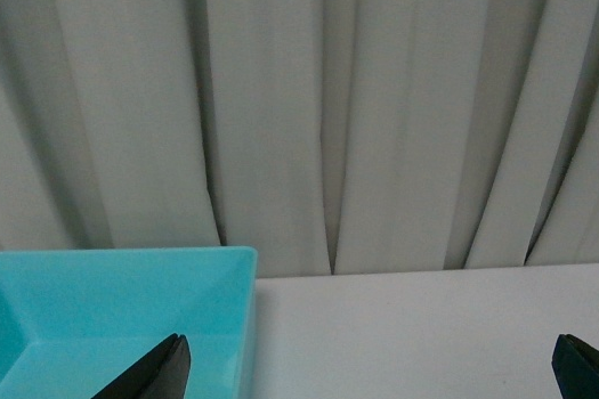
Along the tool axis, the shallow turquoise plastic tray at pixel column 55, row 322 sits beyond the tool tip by 0.267 metres.
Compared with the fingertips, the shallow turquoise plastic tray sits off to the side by 0.270 metres to the left.
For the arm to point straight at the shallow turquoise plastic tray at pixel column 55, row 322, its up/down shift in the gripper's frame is 0.221 metres down.
